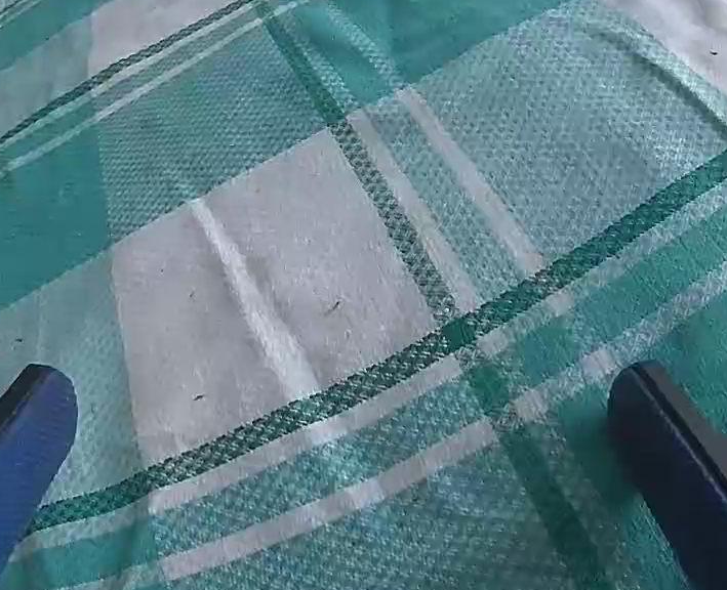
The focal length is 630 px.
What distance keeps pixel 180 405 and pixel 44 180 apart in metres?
0.122

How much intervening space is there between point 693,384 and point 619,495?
26mm

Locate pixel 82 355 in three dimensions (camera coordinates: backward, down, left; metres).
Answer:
(-0.163, 0.019, 0.077)

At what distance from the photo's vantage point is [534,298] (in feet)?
0.437

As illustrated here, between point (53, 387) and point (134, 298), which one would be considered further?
point (134, 298)

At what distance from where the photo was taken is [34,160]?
0.224m

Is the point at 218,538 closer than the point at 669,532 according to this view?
No

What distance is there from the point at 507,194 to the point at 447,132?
2.7 centimetres

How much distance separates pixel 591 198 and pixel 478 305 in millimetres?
37

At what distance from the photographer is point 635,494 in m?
0.106

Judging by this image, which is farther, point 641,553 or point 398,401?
point 398,401

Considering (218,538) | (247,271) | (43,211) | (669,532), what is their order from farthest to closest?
(43,211) > (247,271) > (218,538) > (669,532)

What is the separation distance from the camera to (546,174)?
0.148 meters

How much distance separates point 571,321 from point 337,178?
75mm

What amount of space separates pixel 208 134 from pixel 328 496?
0.124m

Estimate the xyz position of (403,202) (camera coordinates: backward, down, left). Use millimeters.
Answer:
(-157, -23, -10)

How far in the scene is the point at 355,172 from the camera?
0.168 meters

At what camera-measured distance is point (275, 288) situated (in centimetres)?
15.6

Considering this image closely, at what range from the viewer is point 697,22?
155mm

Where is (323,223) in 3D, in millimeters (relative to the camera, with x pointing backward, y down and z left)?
(-162, -18, 10)

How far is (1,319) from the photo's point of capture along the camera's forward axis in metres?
0.182

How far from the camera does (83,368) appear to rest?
0.161 metres

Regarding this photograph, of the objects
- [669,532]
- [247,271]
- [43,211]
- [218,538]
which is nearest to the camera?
[669,532]
